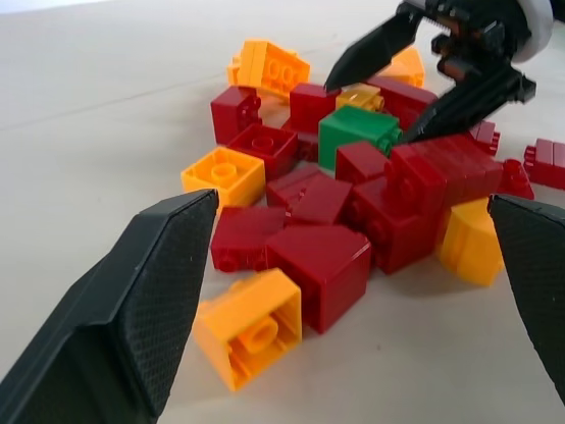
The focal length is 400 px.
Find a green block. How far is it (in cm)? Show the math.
Pixel: (350, 123)
Edges: (318, 143), (398, 121)
Apparent size = √((398 − 318)² + (143 − 121)²) = 83 px
Physical size ≈ 4.8 cm
Depth = focal length × physical size / apparent size = 400 × 4.8 / 83 = 23.1 cm
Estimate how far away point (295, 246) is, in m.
0.151
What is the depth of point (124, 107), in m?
0.307
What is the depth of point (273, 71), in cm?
27.7
